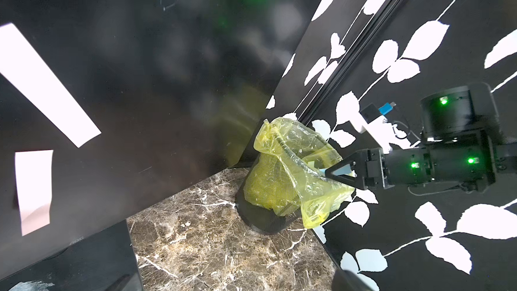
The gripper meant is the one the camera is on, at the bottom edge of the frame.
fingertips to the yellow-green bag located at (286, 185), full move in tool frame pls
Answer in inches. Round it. right 5; down 6; forward 14
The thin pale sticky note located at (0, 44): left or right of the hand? left
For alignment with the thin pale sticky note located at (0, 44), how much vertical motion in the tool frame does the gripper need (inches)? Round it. up 4
